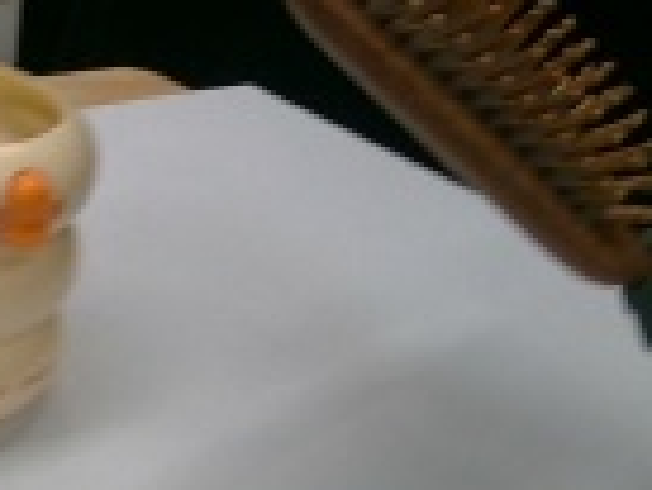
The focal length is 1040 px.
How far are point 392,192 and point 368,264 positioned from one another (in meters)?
0.104

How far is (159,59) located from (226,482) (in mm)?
1391

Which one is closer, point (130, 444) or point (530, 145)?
point (530, 145)

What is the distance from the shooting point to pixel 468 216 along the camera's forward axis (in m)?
0.615

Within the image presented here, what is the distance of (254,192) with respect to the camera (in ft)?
1.834

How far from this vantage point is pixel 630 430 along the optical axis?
444 mm

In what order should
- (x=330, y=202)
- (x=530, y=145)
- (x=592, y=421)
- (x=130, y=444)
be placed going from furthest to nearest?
(x=330, y=202)
(x=592, y=421)
(x=130, y=444)
(x=530, y=145)

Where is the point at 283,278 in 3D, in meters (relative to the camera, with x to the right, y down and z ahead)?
(-0.021, 0.015, 0.479)

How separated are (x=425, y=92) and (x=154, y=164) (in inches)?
12.17

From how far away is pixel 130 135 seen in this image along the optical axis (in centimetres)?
58.6

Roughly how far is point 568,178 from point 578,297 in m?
0.270

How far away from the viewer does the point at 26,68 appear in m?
1.570

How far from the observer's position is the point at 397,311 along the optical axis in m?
0.479

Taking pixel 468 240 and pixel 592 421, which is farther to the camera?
pixel 468 240

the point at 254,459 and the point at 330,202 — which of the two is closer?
the point at 254,459

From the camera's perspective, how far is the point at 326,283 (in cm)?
48.5

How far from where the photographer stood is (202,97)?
2.226 feet

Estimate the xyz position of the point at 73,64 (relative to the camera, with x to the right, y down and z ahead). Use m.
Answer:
(-0.387, -0.279, 1.550)

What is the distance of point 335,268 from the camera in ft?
1.646

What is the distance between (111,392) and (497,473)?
140 mm

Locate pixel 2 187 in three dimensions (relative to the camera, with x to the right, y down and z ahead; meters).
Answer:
(-0.087, -0.016, 0.269)

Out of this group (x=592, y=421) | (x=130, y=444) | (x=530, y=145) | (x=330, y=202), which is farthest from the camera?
(x=330, y=202)

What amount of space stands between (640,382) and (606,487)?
9.4cm
